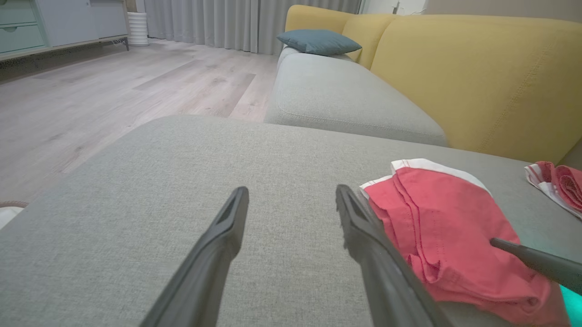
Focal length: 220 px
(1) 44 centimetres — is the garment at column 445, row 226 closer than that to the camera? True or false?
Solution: true
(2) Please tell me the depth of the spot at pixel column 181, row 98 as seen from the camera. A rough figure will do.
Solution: I'd estimate 145 centimetres.
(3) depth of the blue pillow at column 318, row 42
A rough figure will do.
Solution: About 153 centimetres from the camera.
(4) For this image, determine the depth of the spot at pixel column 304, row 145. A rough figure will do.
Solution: The spot at pixel column 304, row 145 sits about 38 centimetres away.
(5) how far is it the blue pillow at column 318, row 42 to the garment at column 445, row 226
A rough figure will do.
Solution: It's about 164 centimetres.
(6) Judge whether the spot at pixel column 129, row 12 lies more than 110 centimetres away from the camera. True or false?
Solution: true
